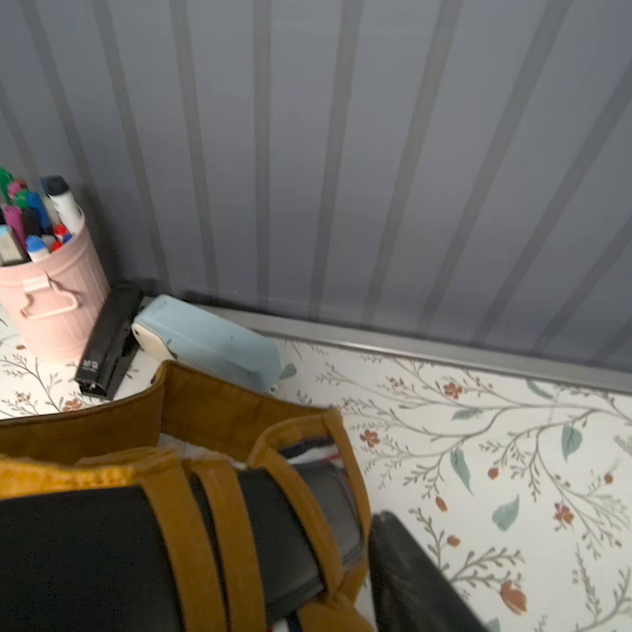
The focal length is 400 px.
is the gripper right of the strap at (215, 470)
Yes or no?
yes

